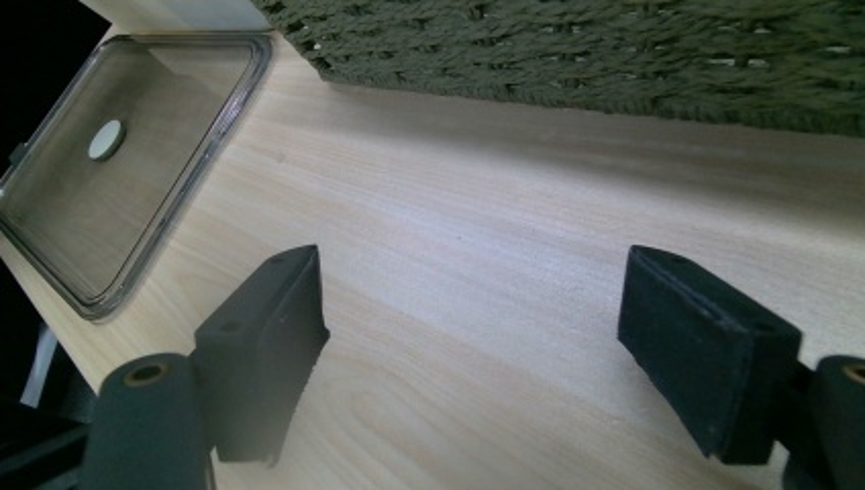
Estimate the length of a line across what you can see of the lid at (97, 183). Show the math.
Actual size ≈ 20.3 cm
Edge pixels: (43, 272), (187, 37)
Apparent size = √((187 − 43)² + (272 − 37)²) = 276 px
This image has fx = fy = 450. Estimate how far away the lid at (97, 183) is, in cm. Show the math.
Distance from the camera = focal length × actual size ÷ apparent size = 450 × 20.3 ÷ 276 = 33.1 cm
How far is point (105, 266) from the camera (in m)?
0.270
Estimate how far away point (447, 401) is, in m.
0.138
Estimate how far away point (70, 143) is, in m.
0.385
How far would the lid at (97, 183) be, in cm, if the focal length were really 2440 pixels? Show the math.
Distance from the camera = focal length × actual size ÷ apparent size = 2440 × 20.3 ÷ 276 = 179.5 cm
